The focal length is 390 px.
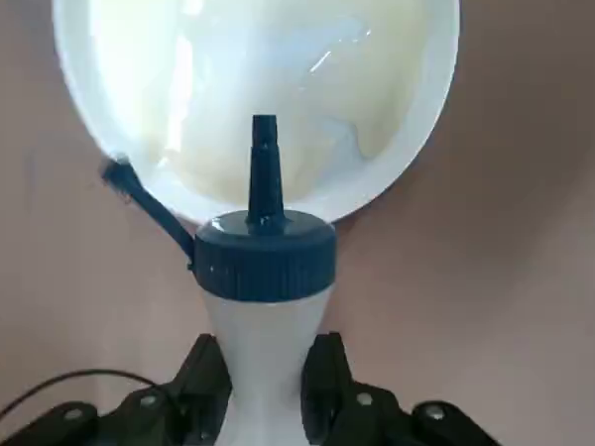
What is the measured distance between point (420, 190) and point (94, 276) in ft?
0.706

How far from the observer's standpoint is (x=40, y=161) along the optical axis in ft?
0.691

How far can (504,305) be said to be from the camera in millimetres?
288

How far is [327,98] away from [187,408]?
0.164 meters

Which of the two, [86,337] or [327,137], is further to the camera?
[86,337]

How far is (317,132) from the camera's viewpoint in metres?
0.215

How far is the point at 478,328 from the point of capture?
296 millimetres

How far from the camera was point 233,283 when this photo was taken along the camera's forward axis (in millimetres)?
106

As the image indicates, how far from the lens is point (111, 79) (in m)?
0.189

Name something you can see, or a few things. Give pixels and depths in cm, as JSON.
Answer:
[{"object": "bottle", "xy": [262, 316], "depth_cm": 10.8}]

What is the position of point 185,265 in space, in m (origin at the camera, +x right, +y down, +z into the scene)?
(-0.073, 0.028, 0.249)

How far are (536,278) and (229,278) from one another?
26.2cm

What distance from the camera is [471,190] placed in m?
0.243

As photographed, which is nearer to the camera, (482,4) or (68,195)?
(482,4)

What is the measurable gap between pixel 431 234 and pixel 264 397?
0.175 m

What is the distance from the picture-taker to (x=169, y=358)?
11.04 inches

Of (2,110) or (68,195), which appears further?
(68,195)

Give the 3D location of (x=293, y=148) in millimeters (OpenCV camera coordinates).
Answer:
(-3, -42, 217)
